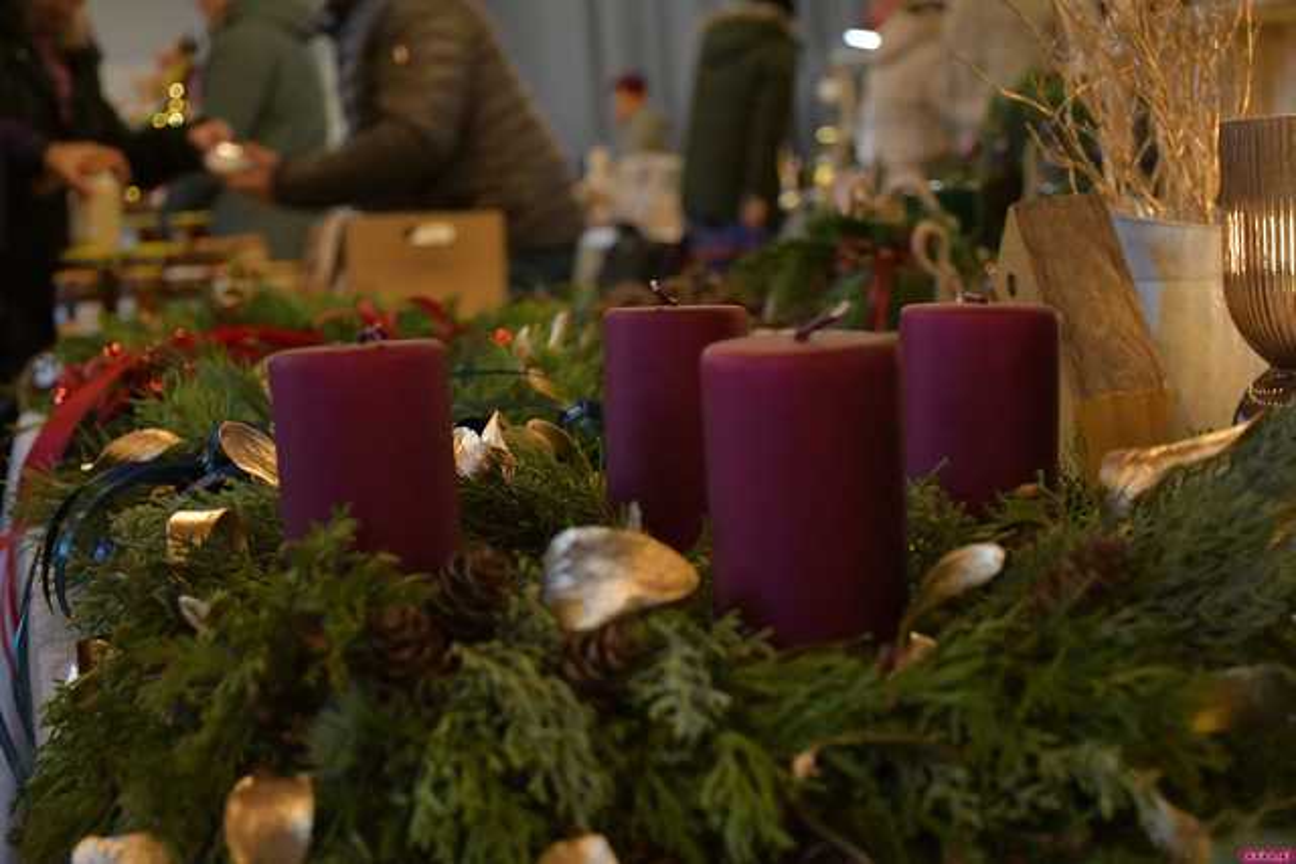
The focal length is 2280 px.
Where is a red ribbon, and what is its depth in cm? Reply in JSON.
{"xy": [73, 415], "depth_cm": 111.8}
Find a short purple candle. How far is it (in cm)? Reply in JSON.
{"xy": [808, 482], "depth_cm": 68.4}
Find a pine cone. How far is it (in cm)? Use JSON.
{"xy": [474, 593], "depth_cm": 69.4}
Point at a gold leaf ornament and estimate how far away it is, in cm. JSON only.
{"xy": [612, 577], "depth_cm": 68.2}
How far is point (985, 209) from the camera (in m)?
1.477
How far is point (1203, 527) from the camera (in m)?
0.704
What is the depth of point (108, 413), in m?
1.156
